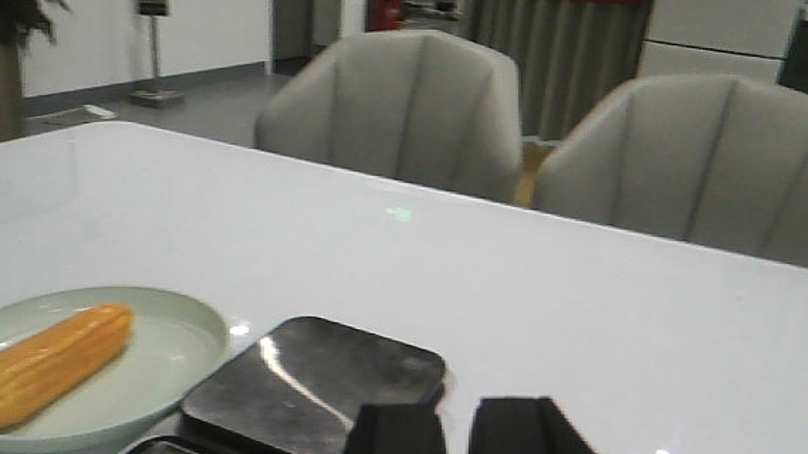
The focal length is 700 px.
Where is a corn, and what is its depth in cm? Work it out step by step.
Pixel: (46, 363)
Opposite edges: (41, 330), (70, 387)
Apparent span = sqrt((70 - 41)^2 + (387 - 330)^2) = 64 px
True span: about 4.3 cm
Distance = focal length * true span / apparent span = 700 * 4.3 / 64 = 47.0 cm
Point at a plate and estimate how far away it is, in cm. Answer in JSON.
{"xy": [179, 338], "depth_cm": 55.4}
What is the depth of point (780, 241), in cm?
103.7
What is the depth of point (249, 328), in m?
0.594
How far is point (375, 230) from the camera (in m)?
0.818
